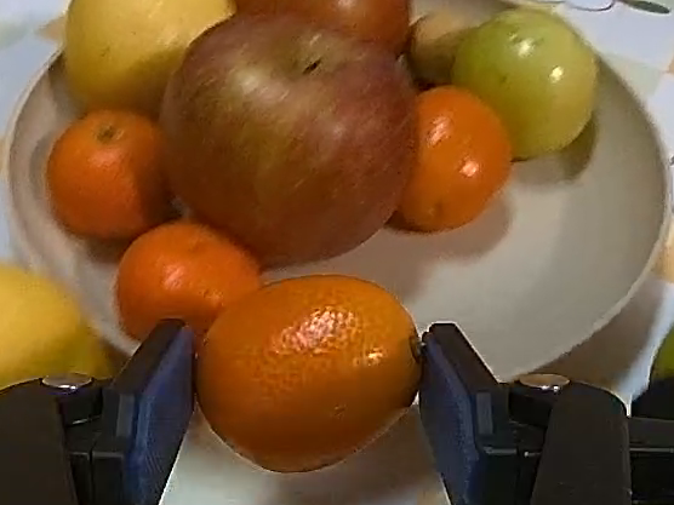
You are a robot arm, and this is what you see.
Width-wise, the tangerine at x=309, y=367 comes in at 3.8 cm.
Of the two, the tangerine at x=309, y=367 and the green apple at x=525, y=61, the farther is the green apple.
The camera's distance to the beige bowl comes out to 25.8 cm.
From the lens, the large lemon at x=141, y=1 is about 26.8 cm away.
